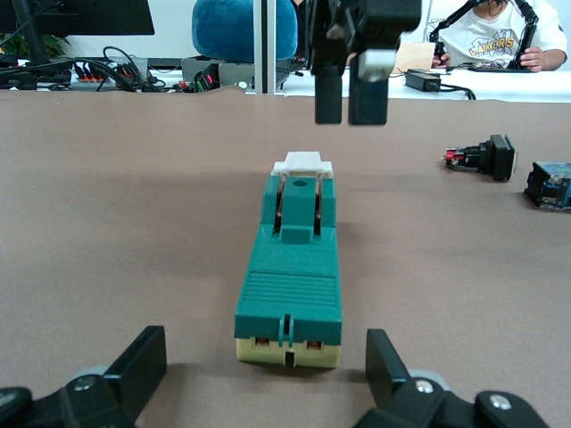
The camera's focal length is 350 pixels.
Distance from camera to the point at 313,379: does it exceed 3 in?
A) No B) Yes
B
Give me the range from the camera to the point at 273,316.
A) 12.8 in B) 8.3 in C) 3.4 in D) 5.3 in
D
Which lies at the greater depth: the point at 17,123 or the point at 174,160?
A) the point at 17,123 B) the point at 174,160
A
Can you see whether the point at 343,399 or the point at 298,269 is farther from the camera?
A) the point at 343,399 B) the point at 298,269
B
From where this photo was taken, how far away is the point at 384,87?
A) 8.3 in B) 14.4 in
A
